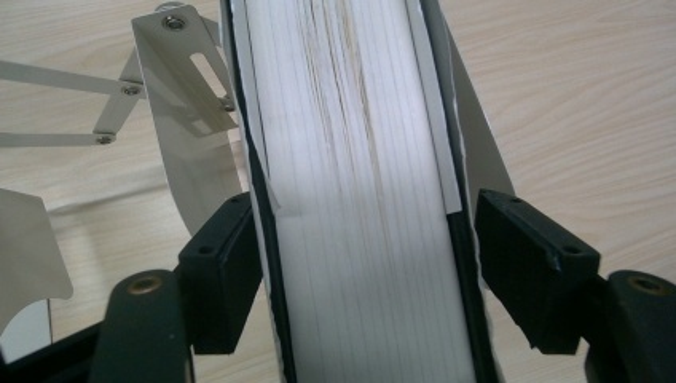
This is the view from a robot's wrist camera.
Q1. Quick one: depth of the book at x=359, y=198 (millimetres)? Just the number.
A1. 87

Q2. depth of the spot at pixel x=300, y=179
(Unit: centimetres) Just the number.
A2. 8.8

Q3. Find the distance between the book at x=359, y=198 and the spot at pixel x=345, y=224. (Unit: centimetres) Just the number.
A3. 0.7

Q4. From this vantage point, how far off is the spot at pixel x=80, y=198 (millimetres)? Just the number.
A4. 266

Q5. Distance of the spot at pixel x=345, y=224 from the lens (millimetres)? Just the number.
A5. 86

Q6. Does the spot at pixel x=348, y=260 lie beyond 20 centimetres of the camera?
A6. No.

